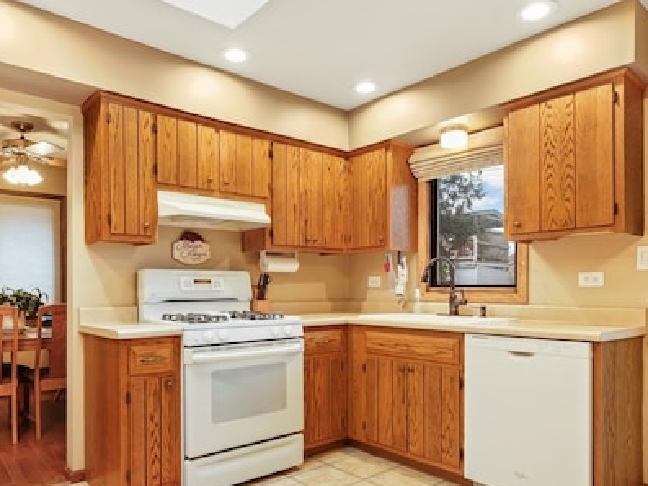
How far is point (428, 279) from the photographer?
389cm

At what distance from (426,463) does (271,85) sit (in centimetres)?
276

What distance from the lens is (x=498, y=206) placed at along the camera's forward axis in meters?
3.69

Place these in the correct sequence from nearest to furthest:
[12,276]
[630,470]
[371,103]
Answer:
[630,470]
[371,103]
[12,276]

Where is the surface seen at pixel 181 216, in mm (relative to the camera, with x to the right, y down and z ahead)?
(-875, -159, 2976)

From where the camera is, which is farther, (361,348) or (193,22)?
(361,348)

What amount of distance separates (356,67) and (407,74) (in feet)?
1.20

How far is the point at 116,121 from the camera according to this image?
9.28 ft

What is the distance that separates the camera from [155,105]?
3.01 m

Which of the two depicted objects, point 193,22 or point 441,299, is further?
point 441,299

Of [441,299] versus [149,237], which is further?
[441,299]

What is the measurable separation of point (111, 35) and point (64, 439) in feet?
9.58

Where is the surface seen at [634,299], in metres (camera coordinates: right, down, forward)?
(1.68, 0.32, 2.80)

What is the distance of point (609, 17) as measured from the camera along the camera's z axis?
8.85ft

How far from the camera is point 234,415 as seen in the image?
274 cm

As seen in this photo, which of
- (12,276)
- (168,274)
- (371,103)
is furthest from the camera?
(12,276)

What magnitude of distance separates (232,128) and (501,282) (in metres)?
2.14

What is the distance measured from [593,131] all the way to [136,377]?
272 cm

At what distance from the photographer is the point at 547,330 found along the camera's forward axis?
2.49 m

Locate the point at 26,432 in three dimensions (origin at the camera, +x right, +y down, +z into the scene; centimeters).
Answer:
(-239, 153, 369)

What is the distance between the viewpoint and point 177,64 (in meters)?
3.11

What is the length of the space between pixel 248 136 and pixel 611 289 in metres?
2.44

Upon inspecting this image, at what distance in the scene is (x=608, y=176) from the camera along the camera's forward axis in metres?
2.69
